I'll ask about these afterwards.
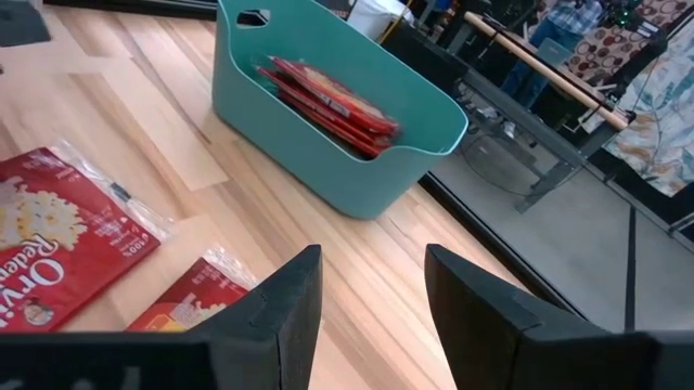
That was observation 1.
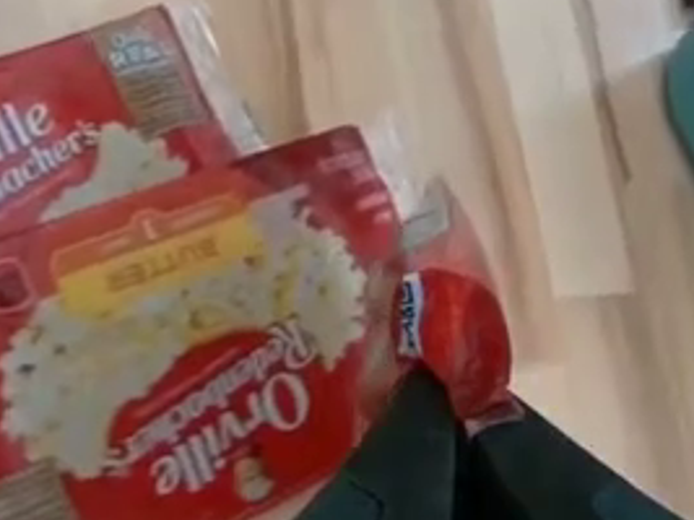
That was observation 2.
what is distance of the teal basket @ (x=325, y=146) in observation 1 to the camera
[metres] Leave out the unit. 0.337
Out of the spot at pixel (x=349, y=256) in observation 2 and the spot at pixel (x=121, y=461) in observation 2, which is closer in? spot at pixel (x=121, y=461) in observation 2
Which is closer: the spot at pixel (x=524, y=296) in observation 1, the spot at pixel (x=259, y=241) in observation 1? spot at pixel (x=524, y=296) in observation 1
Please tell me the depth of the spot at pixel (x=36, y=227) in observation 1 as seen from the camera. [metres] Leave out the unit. 0.221
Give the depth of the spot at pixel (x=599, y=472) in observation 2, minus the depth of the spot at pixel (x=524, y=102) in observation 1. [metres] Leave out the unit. -2.478
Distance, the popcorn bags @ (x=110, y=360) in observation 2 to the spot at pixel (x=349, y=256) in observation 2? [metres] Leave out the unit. 0.083
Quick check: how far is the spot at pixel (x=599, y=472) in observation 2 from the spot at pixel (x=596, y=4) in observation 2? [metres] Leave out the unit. 0.358
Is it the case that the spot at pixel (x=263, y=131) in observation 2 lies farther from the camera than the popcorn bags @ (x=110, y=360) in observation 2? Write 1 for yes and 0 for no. 1
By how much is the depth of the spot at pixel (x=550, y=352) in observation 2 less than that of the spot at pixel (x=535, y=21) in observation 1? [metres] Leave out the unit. 2.356
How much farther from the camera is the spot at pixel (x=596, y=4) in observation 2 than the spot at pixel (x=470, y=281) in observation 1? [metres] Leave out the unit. 0.312
